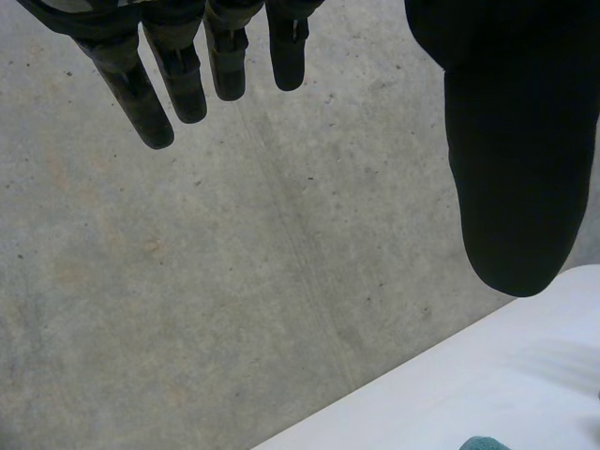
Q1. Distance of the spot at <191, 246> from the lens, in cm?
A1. The spot at <191, 246> appears at a camera distance of 67.5cm.

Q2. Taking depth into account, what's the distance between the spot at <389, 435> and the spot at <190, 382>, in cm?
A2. The straight-line distance between the spot at <389, 435> and the spot at <190, 382> is 34.9cm.

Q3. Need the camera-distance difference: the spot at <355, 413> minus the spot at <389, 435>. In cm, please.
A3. The distance from the camera to the spot at <355, 413> exceeds that to the spot at <389, 435> by 8.7cm.

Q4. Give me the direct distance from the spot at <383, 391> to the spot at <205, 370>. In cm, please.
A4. The vector from the spot at <383, 391> to the spot at <205, 370> has a length of 33.5cm.

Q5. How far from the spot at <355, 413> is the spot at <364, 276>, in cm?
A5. The real-world distance between the spot at <364, 276> and the spot at <355, 413> is approximately 25.9cm.

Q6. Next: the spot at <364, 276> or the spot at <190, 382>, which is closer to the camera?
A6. The nearer to the camera, of the spot at <364, 276> and the spot at <190, 382>, is the spot at <190, 382>.

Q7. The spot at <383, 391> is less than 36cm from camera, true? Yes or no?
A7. No

